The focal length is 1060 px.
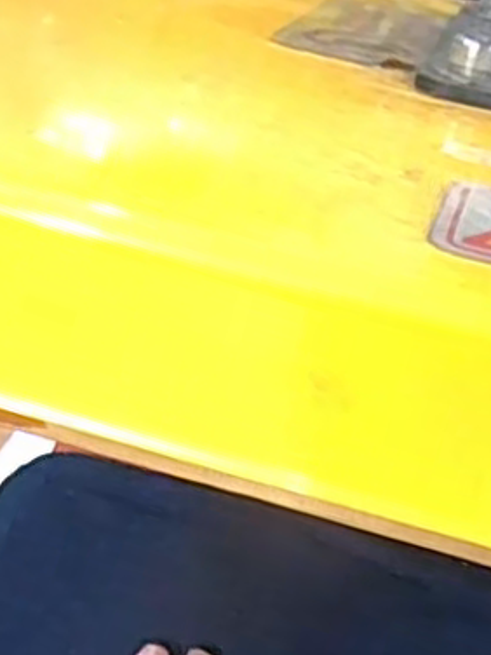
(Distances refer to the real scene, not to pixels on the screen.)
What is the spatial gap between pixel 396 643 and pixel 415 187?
0.814ft

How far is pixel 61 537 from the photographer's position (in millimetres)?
405

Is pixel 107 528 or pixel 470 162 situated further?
pixel 107 528

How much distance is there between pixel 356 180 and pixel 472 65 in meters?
0.090

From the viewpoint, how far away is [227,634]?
1.290 feet

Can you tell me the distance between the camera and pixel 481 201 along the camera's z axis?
0.600 ft

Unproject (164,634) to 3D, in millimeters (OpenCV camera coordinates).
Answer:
(-31, 116, 391)

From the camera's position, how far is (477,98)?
0.255 metres

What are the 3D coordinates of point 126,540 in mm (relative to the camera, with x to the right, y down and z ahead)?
(-46, 83, 405)

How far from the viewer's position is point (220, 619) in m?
0.396

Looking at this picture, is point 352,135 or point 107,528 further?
point 107,528

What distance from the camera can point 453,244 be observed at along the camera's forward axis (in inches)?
6.34

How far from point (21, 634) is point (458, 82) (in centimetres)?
25.5

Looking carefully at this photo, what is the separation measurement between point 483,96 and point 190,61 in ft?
0.231

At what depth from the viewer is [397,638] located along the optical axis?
0.387m

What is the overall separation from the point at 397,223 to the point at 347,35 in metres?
0.153

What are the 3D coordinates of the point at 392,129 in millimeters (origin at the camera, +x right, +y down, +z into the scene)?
(29, -39, 216)

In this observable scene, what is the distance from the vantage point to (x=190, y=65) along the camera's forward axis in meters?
0.235

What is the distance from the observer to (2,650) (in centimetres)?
38.7
